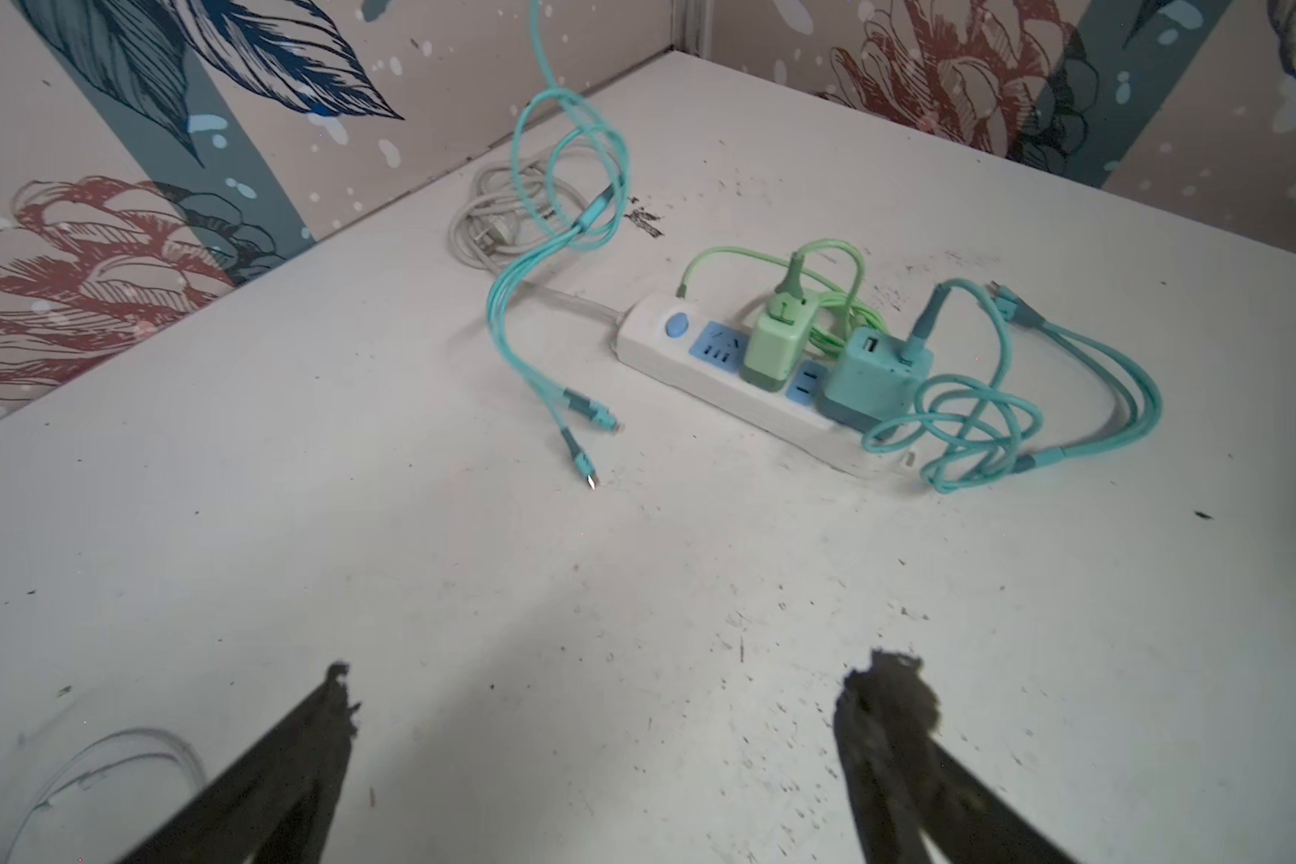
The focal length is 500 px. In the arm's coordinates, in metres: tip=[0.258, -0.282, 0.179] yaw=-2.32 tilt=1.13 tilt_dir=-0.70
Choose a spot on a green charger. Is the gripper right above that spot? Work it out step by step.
Green charger: pixel (779, 346)
Where the gripper would land: (617, 777)
Gap right in the picture ≈ 0.101 m
Gap up in the picture ≈ 0.180 m
Picture right, in the arm's axes = (cos(yaw), sin(yaw)) = (cos(-2.32), sin(-2.32)) = (-0.681, -0.732)
Picture up, in the arm's axes = (-sin(yaw), cos(yaw)) = (0.732, -0.681)
Move = gap right × picture right + gap up × picture up = 0.101 × (-0.681, -0.732) + 0.180 × (0.732, -0.681) = (0.063, -0.197) m
Goal = tip + move = (0.258, -0.282) + (0.063, -0.197) = (0.321, -0.479) m
Length of the move = √(0.063² + (-0.197)²) = 0.207 m
Lined up (within 0.02 m)? 0.207 ≥ 0.02, so no
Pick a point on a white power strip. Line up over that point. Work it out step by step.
White power strip: pixel (648, 346)
Where the gripper would land: (617, 777)
Gap right in the picture ≈ 0.032 m
Gap up in the picture ≈ 0.225 m
Picture right, in the arm's axes = (cos(yaw), sin(yaw)) = (cos(-2.32), sin(-2.32)) = (-0.681, -0.732)
Picture up, in the arm's axes = (-sin(yaw), cos(yaw)) = (0.732, -0.681)
Move = gap right × picture right + gap up × picture up = 0.032 × (-0.681, -0.732) + 0.225 × (0.732, -0.681) = (0.143, -0.177) m
Goal = tip + move = (0.258, -0.282) + (0.143, -0.177) = (0.401, -0.459) m
Length of the move = √(0.143² + (-0.177)²) = 0.228 m
Lined up to begin with (within 0.02 m)? 0.228 ≥ 0.02, so no
